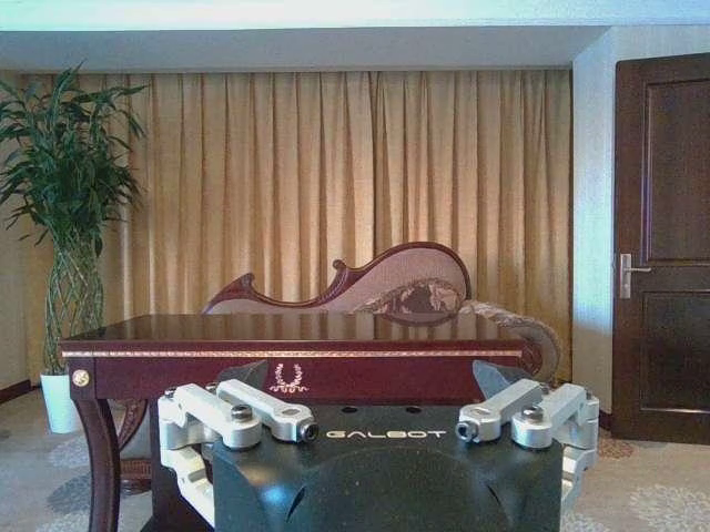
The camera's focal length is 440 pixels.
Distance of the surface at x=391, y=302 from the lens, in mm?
Roughly 2431 mm
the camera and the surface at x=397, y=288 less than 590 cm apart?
Yes
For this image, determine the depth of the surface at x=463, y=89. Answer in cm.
Roughly 321.0 cm
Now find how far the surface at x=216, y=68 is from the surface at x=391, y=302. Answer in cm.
Roughly 204.7 cm
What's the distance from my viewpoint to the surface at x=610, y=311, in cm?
Roughly 236.9 cm
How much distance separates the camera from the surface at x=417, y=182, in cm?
Roughly 324.5 cm
